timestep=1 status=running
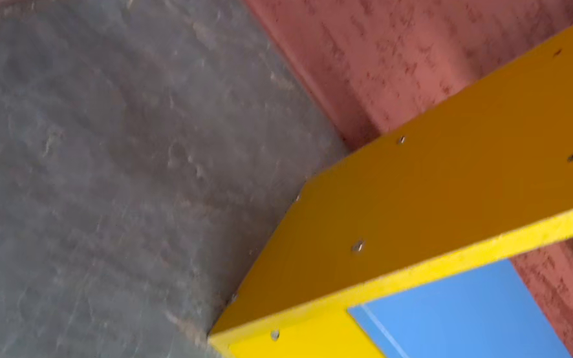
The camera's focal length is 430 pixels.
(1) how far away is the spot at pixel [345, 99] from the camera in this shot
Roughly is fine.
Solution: 0.56 m.
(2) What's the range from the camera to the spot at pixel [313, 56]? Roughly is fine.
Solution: 0.55 m.
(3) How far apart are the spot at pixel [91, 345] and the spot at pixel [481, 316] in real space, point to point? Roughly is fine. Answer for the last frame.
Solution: 0.28 m.
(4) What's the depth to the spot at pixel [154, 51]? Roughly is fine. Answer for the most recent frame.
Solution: 0.41 m.
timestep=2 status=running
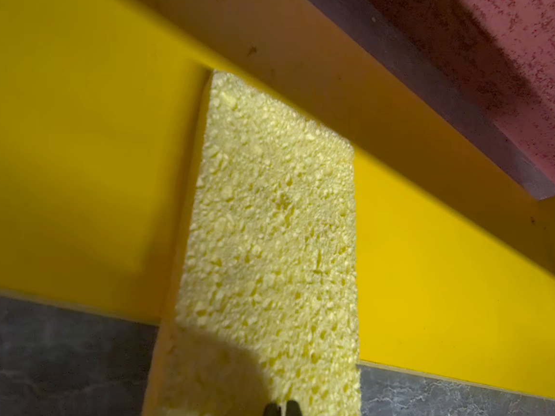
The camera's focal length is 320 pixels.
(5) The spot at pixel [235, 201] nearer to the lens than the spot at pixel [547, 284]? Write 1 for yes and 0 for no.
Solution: 1
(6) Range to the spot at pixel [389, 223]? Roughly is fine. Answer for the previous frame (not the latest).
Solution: 0.26 m.
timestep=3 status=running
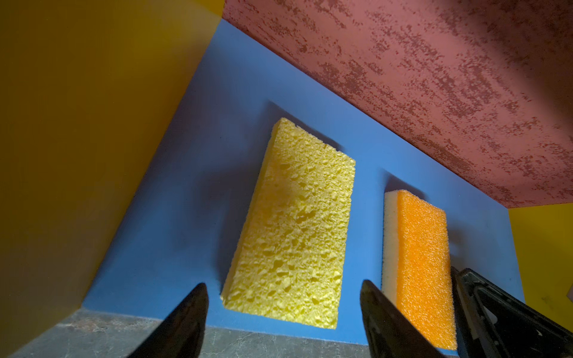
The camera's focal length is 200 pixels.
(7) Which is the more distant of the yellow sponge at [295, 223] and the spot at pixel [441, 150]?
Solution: The spot at pixel [441, 150].
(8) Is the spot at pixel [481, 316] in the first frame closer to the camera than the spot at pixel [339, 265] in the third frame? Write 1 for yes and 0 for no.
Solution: 0
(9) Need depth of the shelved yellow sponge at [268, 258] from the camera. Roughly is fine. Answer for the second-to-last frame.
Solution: 0.12 m.
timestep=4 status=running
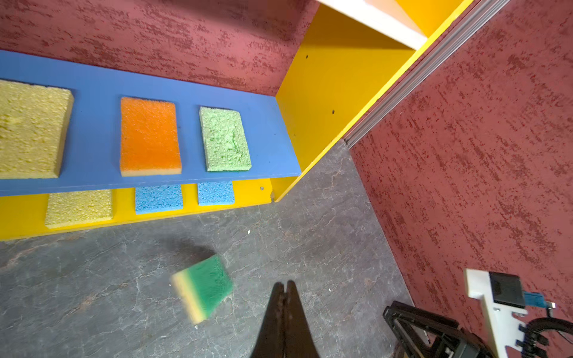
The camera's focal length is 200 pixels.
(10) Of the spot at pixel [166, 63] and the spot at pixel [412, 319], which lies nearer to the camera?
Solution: The spot at pixel [412, 319].
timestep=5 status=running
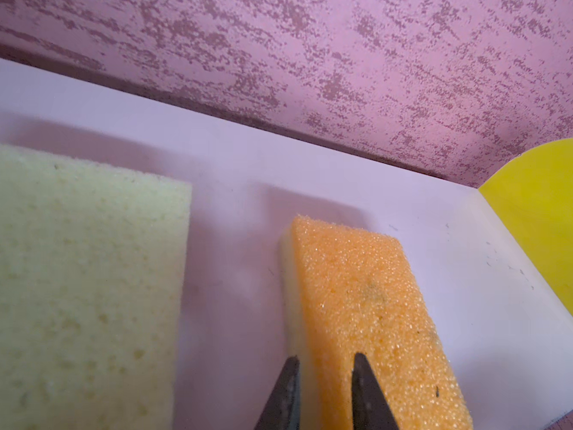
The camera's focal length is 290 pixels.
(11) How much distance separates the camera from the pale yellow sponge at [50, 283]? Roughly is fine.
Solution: 0.09 m.
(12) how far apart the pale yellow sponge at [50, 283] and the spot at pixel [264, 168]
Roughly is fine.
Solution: 0.12 m.
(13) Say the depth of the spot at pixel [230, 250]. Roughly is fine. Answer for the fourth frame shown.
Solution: 0.42 m.
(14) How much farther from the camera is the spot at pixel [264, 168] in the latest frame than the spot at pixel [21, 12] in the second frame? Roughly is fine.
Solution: 0.07 m.
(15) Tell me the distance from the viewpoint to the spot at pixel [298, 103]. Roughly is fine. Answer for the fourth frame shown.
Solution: 0.41 m.
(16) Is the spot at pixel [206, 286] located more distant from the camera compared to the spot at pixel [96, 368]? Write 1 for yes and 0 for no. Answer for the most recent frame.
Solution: 1
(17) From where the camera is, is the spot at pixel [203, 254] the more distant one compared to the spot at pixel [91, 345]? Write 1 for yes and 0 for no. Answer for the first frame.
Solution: 1
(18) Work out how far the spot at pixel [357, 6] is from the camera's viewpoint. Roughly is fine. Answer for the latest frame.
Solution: 0.21 m.
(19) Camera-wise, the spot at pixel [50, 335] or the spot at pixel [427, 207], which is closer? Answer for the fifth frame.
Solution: The spot at pixel [50, 335].
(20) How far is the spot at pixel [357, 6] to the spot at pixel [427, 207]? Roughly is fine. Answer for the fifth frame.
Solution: 0.16 m.
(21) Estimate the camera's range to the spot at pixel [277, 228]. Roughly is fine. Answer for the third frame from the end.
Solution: 0.13 m.
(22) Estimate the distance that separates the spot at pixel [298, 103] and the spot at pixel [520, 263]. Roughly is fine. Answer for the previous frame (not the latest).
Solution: 0.59 m.
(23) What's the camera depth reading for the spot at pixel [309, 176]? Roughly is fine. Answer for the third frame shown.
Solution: 0.15 m.
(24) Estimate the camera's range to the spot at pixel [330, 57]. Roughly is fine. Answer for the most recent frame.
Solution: 0.23 m.
